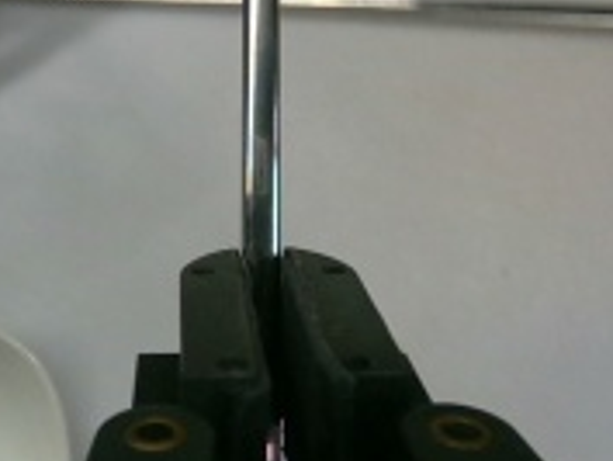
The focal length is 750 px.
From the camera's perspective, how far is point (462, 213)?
0.718 ft

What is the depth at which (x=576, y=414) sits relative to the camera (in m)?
0.21

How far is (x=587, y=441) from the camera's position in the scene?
212 mm

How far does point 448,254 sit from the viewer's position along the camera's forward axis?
21.5 centimetres

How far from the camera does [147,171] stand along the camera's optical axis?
19.9cm

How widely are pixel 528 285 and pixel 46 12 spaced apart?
15.4 centimetres

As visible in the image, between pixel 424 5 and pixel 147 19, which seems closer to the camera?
pixel 147 19

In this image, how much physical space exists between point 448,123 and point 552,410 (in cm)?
8.4

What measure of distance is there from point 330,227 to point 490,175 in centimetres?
5.0

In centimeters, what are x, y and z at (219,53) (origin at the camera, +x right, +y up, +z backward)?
(-2.5, 5.0, -21.3)

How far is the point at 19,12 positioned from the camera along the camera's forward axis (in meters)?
0.20

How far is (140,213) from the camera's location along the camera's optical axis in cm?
19.6

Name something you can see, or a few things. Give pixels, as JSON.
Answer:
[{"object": "chopstick", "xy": [261, 53]}]

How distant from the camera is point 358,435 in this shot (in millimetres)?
68

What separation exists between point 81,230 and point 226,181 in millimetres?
41

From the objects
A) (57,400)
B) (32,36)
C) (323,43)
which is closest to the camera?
(57,400)

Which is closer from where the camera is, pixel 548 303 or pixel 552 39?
pixel 548 303

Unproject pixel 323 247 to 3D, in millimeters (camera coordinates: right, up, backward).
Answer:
(4, -5, -206)
